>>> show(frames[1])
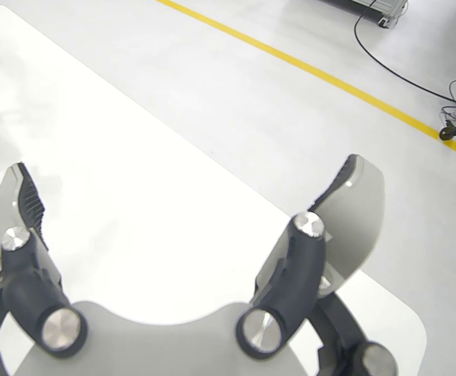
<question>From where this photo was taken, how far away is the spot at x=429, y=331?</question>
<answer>About 1.05 m from the camera.</answer>
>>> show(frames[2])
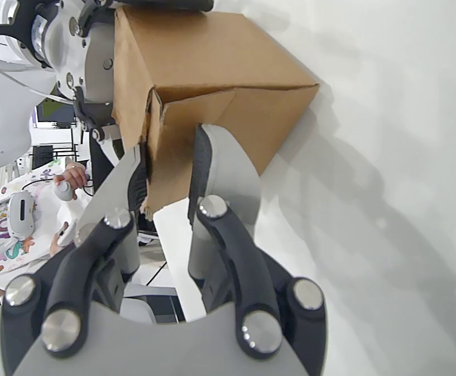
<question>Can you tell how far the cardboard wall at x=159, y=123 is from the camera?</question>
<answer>The cardboard wall at x=159, y=123 sits about 0.10 m away.</answer>
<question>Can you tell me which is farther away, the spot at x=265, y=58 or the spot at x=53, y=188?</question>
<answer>I'd go with the spot at x=53, y=188.</answer>
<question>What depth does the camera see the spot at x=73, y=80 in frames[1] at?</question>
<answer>Depth: 0.42 m.</answer>
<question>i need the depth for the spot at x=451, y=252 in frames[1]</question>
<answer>1.25 m, roughly.</answer>
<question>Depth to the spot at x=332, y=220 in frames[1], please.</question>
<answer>0.08 m or so.</answer>
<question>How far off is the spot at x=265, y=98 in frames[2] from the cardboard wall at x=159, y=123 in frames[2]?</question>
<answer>~0.05 m</answer>
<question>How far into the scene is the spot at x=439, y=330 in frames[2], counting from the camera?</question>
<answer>About 0.11 m.</answer>
